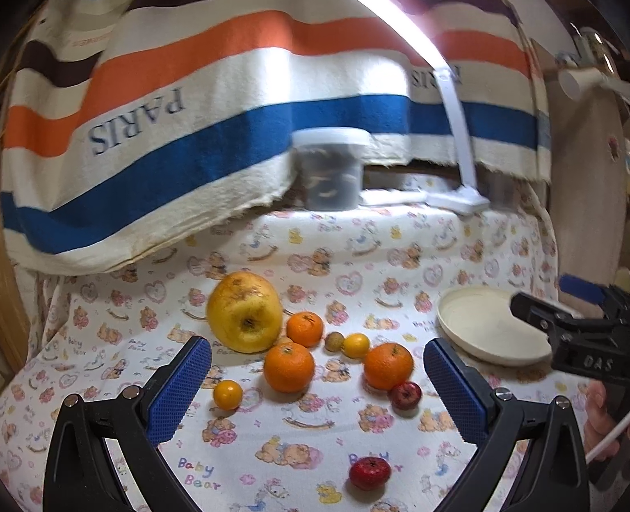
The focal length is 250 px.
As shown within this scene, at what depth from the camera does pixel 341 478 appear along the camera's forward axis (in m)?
0.124

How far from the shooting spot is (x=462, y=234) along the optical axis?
34.2cm

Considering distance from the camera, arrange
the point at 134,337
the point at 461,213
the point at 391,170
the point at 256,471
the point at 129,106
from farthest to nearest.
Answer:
1. the point at 391,170
2. the point at 461,213
3. the point at 134,337
4. the point at 129,106
5. the point at 256,471

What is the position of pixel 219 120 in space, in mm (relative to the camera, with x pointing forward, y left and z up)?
(231, 103, 147)

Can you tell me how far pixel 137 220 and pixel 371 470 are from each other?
31.2 centimetres

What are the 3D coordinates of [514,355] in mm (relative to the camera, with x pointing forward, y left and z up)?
(215, -240, -117)

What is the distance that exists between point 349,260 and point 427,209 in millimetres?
149

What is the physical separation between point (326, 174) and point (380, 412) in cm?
27.1

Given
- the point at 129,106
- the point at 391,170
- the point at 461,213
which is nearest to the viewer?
the point at 129,106

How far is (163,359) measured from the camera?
0.247 metres

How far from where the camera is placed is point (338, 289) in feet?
1.086

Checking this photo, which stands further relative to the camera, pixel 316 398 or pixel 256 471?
pixel 316 398

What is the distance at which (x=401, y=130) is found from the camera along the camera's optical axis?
325mm

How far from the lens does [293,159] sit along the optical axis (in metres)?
0.315

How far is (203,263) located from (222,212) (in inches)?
3.22

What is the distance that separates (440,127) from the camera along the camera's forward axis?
1.221ft

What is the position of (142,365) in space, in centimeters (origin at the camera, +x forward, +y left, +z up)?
(22.6, 20.5, -12.7)

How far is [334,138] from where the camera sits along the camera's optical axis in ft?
0.918

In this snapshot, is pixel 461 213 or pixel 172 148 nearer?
pixel 172 148

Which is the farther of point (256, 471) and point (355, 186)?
point (355, 186)

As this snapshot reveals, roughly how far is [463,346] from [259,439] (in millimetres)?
227

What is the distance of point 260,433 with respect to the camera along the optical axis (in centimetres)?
16.4

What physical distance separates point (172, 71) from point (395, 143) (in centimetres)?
31.7
